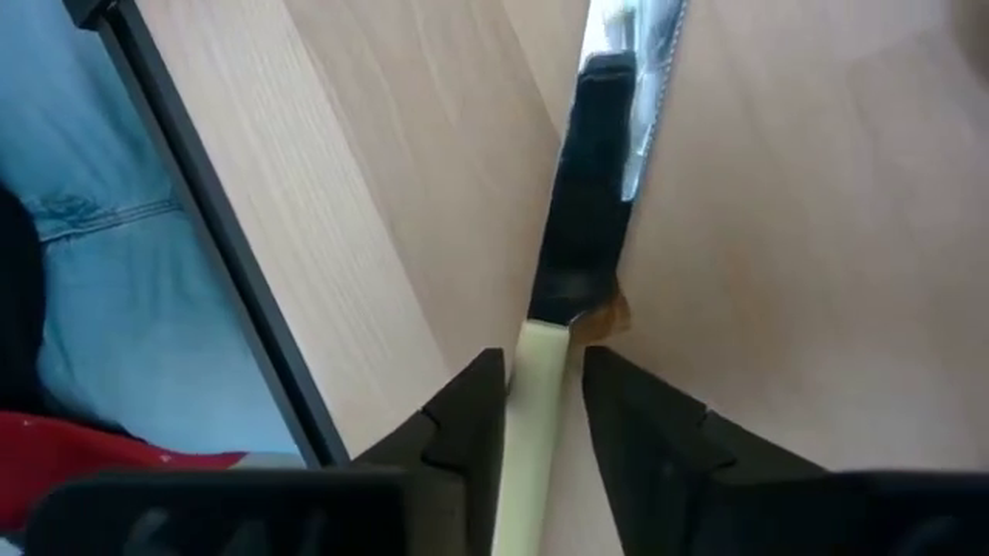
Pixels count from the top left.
Operator: Say the move that gets the fingers lined up with the knife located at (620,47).
Robot: right 0.8cm, then up 6.2cm
Operator: At what distance from the camera does the knife appear?
Robot: 7.7cm
